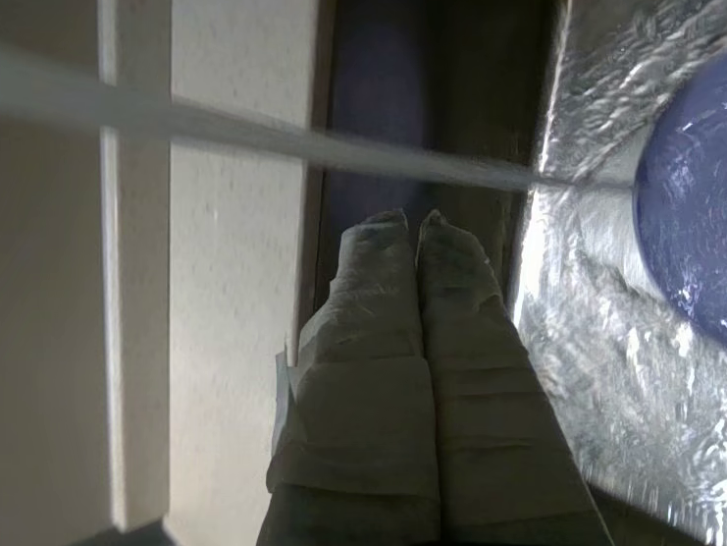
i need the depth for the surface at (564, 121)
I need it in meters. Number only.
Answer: 0.461
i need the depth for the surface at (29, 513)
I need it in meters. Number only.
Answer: 0.485
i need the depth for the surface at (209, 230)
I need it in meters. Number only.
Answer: 0.449
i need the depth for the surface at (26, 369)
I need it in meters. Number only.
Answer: 0.454
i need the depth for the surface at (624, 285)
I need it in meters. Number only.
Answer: 0.449
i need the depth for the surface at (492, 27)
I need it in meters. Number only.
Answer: 0.430
